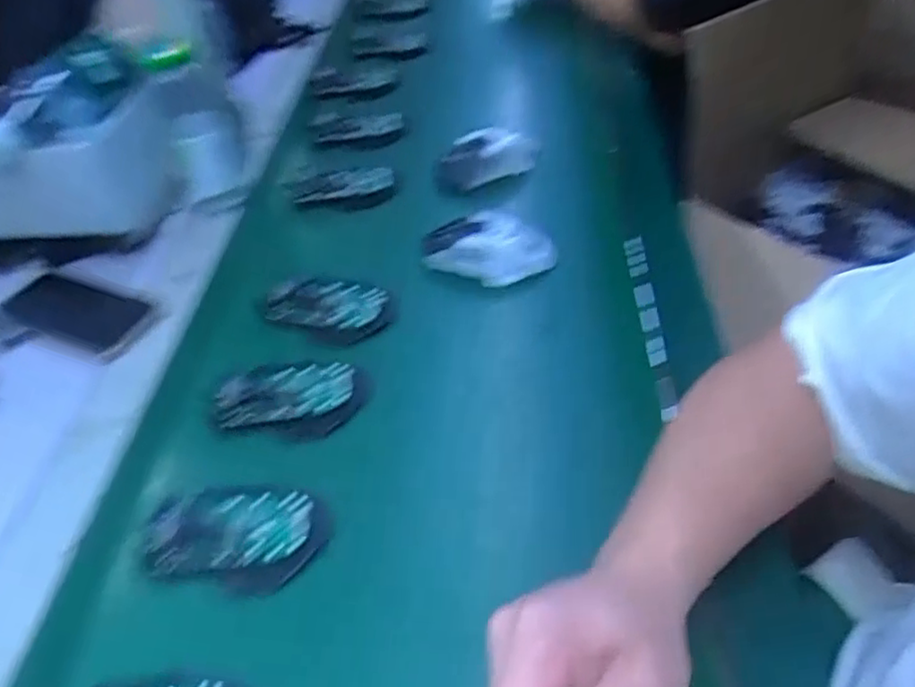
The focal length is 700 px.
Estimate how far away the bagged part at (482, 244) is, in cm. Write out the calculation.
Edge pixels: (435, 229), (554, 267)
True size ≈ 11.4 cm
Size in the image = √((554 - 435)² + (267 - 229)²) = 125 px
Depth = focal length × true size / size in the image = 700 × 11.4 / 125 = 63.8 cm
